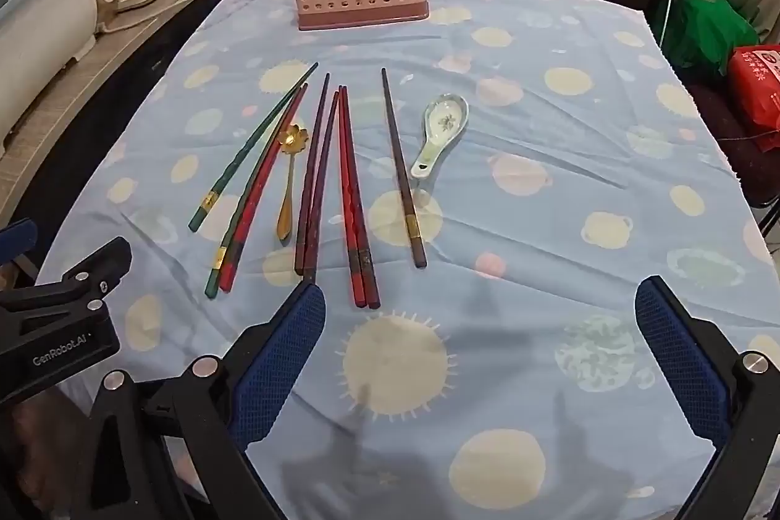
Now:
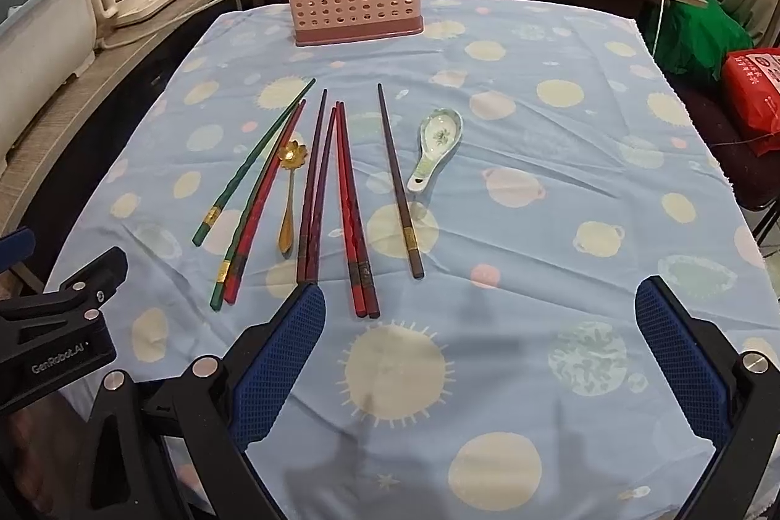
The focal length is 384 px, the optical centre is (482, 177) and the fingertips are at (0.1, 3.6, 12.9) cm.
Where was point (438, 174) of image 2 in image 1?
[442, 161]
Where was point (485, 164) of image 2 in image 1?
[490, 151]
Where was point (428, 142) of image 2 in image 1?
[433, 128]
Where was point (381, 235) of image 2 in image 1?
[383, 222]
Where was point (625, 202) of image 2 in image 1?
[633, 192]
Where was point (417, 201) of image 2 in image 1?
[420, 187]
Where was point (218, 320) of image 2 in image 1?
[214, 309]
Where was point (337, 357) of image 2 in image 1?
[335, 347]
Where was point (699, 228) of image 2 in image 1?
[708, 221]
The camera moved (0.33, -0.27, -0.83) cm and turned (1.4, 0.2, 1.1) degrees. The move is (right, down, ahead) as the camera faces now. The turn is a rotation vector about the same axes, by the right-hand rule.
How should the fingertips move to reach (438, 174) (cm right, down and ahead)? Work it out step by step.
Match in image 1: (442, 161)
Lens distortion: small
Without the rotation = (442, 161) rotated by (-1.4, -0.2, -1.1) degrees = (440, 171)
Parallax in y = 171 - 174 = -3 px, too small to triangulate
Depth by eye ≈ 31.6 cm
Right of the camera = (x - centre x) × depth / focal length = (438 - 482) × 31.6 / 384 = -3.6 cm
Down from the camera = (y - centre y) × depth / focal length = (174 - 177) × 31.6 / 384 = -0.2 cm
From the fingertips = (right, down, depth) - fingertips = (-3.6, -0.2, 31.6) - (0.1, 3.6, 12.9) = (-3.7, -3.8, 18.7) cm
Between the fingers? no
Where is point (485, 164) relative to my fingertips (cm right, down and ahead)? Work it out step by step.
Match in image 1: (490, 151)
Lens distortion: small
Without the rotation = (490, 151) rotated by (-1.4, -0.2, -1.1) degrees = (488, 160)
Parallax in y = 160 - 164 = -4 px, too small to triangulate
Depth by eye ≈ 32.8 cm
Right of the camera = (x - centre x) × depth / focal length = (485 - 482) × 32.8 / 384 = 0.3 cm
Down from the camera = (y - centre y) × depth / focal length = (164 - 177) × 32.8 / 384 = -1.1 cm
From the fingertips = (right, down, depth) - fingertips = (0.3, -1.1, 32.8) - (0.1, 3.6, 12.9) = (0.2, -4.7, 19.9) cm
Between the fingers? no
